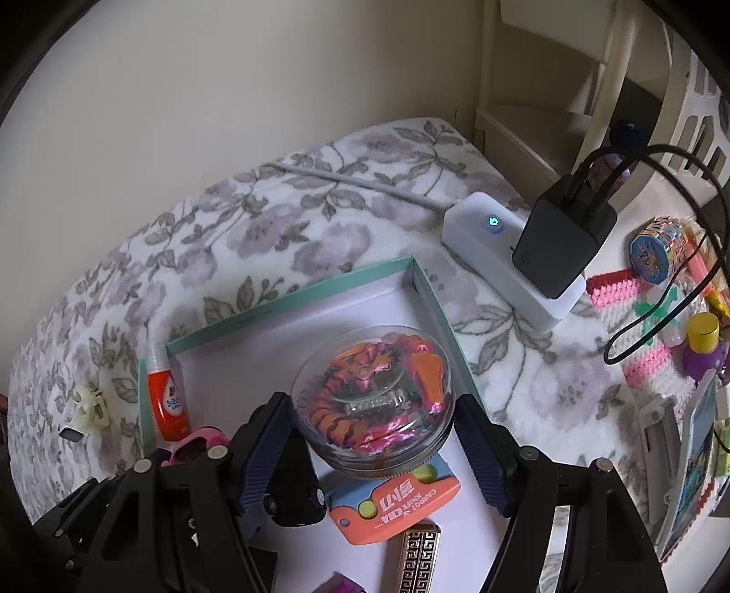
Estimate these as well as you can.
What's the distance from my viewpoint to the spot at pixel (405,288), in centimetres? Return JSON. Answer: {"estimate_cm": 20}
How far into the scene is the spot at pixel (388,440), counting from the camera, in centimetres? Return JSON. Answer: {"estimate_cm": 9}
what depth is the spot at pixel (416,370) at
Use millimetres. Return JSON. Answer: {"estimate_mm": 101}
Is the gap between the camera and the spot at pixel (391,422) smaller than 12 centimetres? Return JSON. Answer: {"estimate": true}
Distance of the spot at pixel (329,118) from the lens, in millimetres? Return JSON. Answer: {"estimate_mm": 285}
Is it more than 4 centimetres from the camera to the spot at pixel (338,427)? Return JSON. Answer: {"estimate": true}
